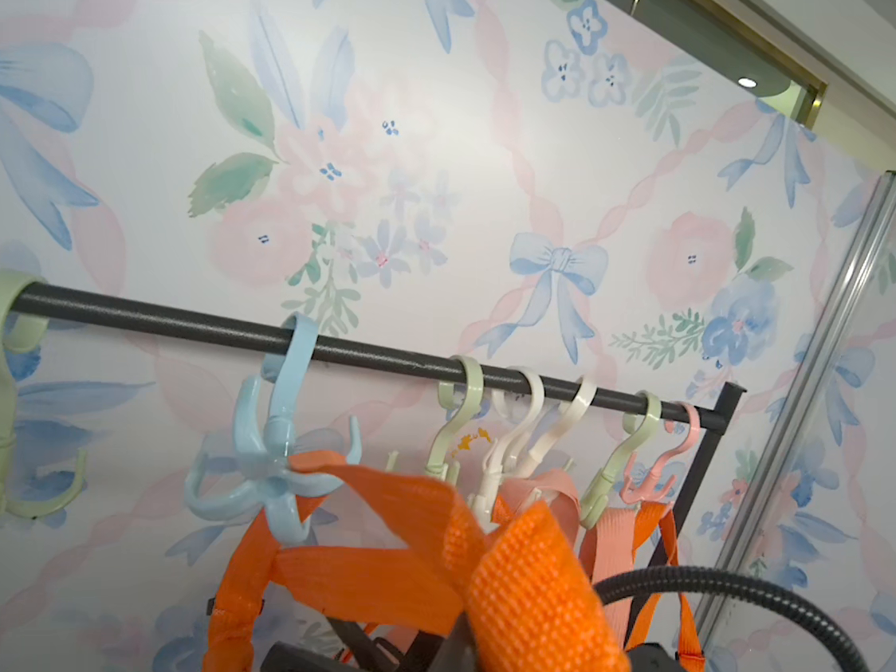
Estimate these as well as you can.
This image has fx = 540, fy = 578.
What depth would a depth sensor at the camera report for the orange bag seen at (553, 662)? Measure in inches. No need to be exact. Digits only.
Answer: 3
